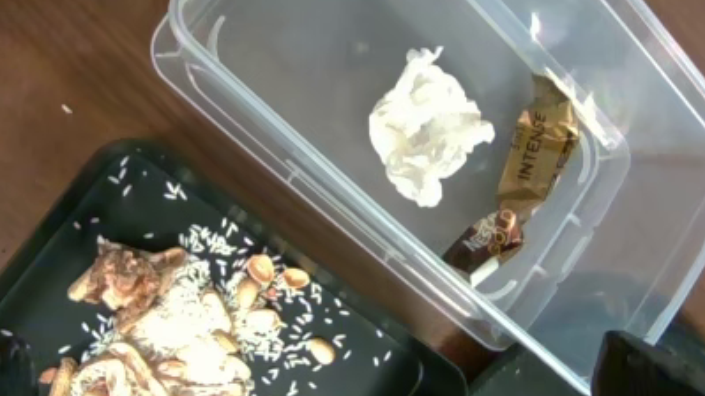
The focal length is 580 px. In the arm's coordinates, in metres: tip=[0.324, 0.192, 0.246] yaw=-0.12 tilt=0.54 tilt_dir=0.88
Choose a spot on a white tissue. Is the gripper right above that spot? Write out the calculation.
White tissue: at (430, 128)
Spot straight below the gripper: (183, 215)
Offset right in the picture ~ 0.143 m
Offset up in the picture ~ 0.052 m
Picture right, in the arm's axes = (cos(yaw), sin(yaw)) = (cos(-0.12), sin(-0.12)) = (0.993, -0.120)
Picture up, in the arm's axes = (-sin(yaw), cos(yaw)) = (0.120, 0.993)
Move = offset right * picture right + offset up * picture up = 0.143 * (0.993, -0.120) + 0.052 * (0.120, 0.993) = (0.148, 0.034) m
Goal = tip + move = (0.324, 0.192) + (0.148, 0.034) = (0.472, 0.226) m
Distance to move = sqrt(0.148**2 + 0.034**2) = 0.152 m
Lined up (within 0.02 m)? 0.152 >= 0.02, so no
